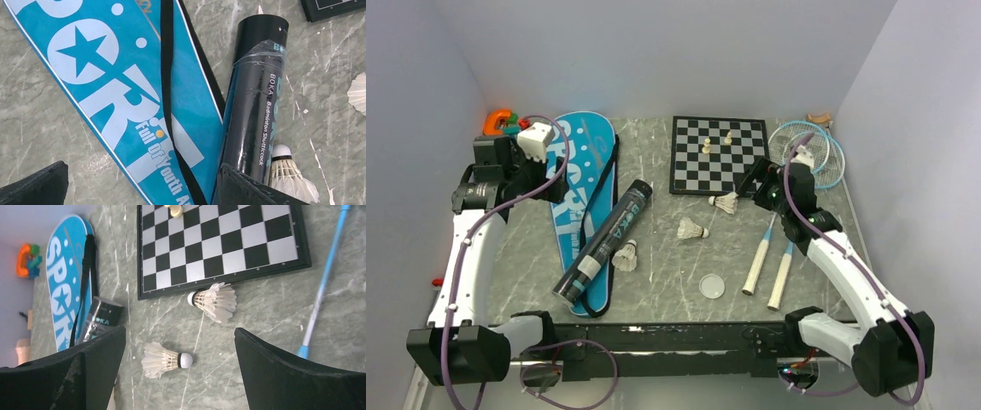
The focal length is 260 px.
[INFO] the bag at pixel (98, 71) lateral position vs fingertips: 3.0 in left
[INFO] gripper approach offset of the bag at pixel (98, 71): 9.0 in
